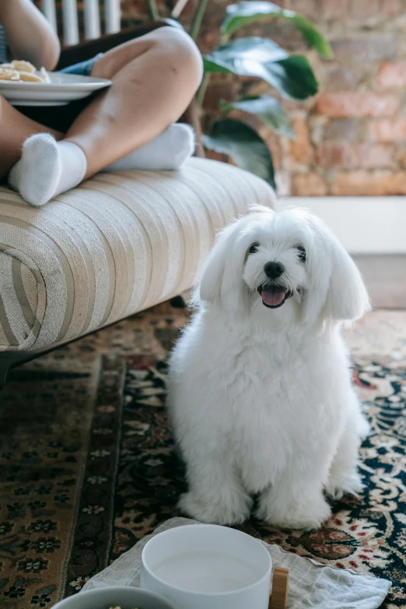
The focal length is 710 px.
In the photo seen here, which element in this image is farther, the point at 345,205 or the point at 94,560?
the point at 345,205

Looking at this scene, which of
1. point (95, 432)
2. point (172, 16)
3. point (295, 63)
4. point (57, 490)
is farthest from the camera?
point (172, 16)

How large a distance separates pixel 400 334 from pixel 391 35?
4.20 ft

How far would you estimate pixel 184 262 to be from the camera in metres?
1.35

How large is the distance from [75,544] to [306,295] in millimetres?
495

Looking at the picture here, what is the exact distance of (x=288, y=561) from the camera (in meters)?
1.00

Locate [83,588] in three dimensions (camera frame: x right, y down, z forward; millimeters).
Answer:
(-155, 368, 919)

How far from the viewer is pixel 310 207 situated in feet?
9.39

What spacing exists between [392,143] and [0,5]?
1.75m

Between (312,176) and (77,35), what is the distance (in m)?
1.05

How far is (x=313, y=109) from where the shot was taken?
2.77 metres

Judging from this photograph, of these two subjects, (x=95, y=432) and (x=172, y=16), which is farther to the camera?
(x=172, y=16)

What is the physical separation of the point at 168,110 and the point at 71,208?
40cm

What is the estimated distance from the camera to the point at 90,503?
116cm

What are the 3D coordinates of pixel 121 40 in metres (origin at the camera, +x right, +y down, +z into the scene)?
(-0.20, -0.63, 1.70)

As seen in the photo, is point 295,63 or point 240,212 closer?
point 240,212

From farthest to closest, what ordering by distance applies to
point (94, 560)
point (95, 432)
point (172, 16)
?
1. point (172, 16)
2. point (95, 432)
3. point (94, 560)

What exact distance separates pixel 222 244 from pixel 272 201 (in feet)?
2.25

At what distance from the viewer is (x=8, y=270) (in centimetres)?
94

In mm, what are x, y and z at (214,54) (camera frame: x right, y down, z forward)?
(34, -761, 2152)

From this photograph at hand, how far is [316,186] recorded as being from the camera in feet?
9.42

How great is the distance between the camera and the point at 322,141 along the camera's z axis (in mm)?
2805

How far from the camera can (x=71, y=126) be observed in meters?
1.35
